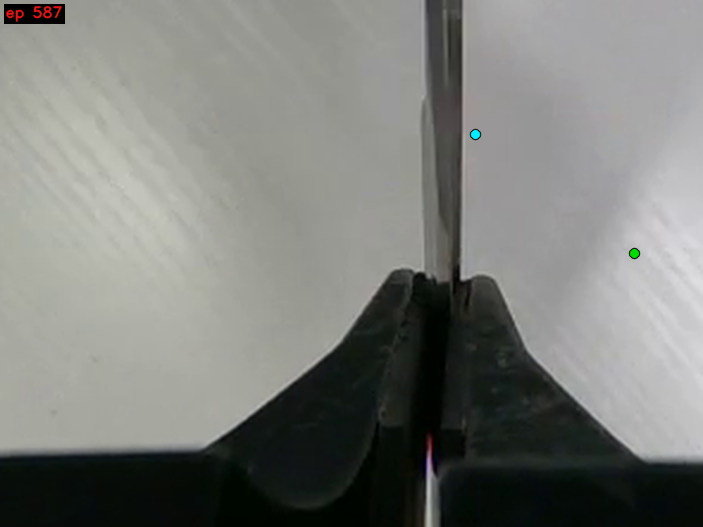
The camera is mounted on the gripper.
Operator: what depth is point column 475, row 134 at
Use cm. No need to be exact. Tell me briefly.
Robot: Around 22 centimeters.
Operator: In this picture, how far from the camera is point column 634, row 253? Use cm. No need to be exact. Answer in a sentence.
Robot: That's 23 centimeters.
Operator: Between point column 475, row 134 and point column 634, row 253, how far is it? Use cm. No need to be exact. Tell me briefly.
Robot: 5 centimeters or so.
